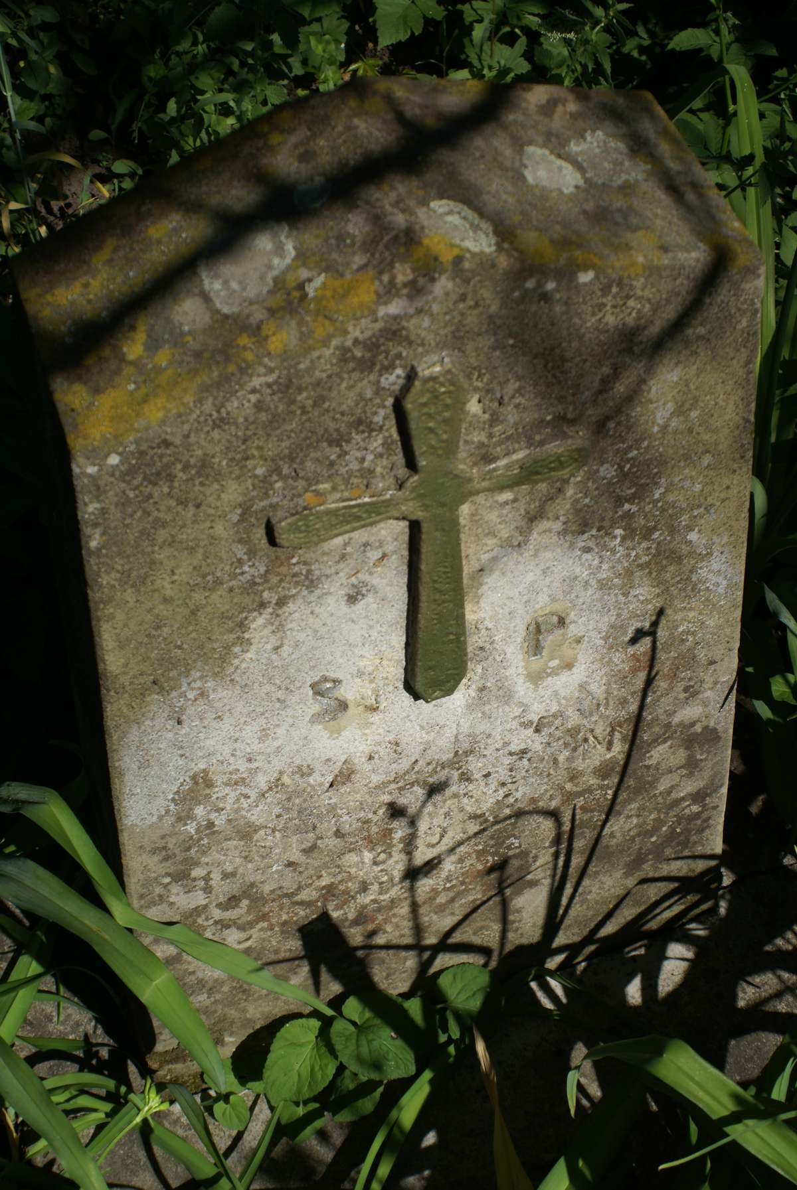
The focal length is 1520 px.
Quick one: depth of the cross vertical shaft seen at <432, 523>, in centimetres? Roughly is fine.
87 centimetres

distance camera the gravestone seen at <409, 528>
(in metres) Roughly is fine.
0.88 metres

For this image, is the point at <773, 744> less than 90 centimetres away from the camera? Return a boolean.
false

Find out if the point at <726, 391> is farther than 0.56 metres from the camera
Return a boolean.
true

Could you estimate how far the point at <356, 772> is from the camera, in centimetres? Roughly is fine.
100 centimetres

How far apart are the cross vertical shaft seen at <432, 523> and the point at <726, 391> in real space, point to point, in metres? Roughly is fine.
0.19 metres

